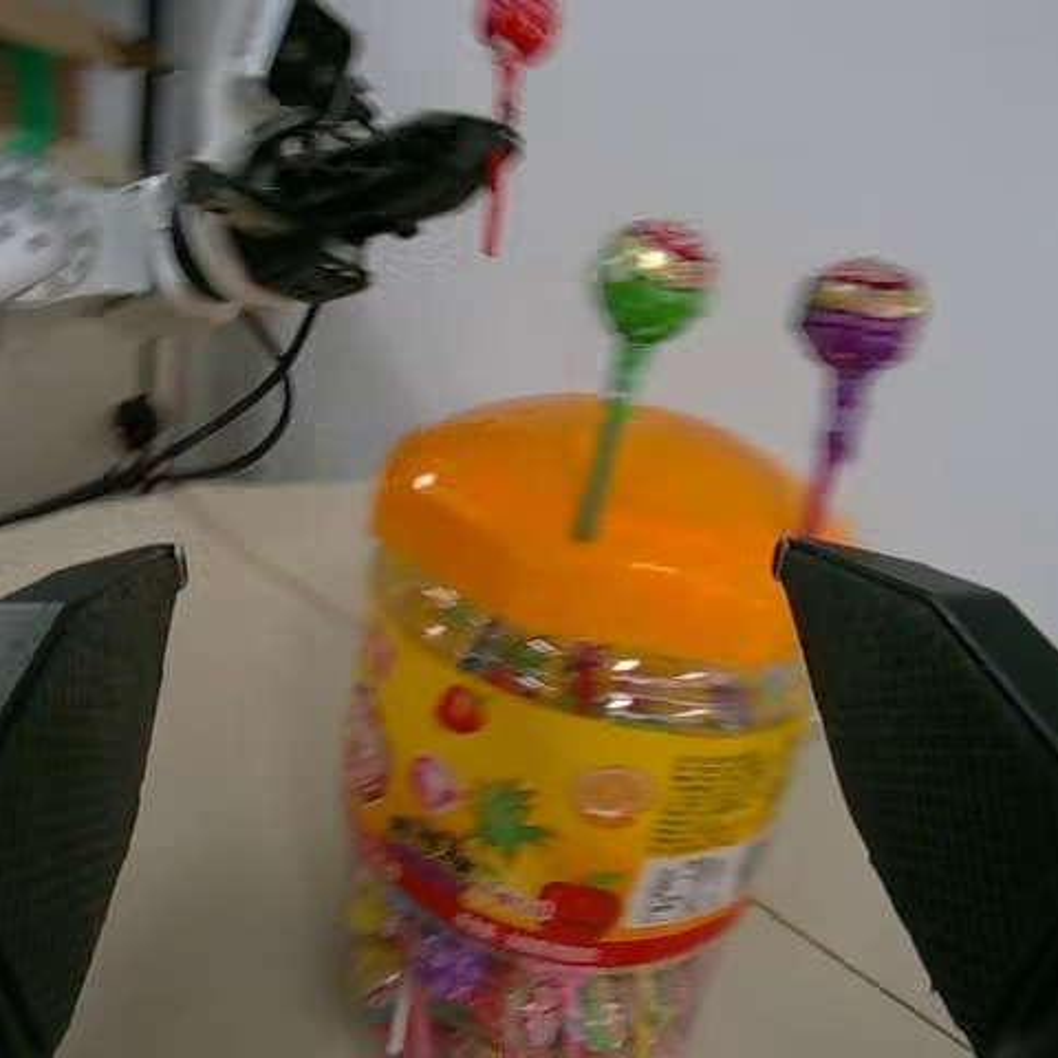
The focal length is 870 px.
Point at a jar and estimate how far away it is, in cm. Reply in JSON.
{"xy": [576, 715], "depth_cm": 20.3}
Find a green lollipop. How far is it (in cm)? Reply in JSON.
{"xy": [655, 265], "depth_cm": 17.3}
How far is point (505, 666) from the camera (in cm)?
21.0
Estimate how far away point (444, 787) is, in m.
0.225
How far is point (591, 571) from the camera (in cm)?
19.4
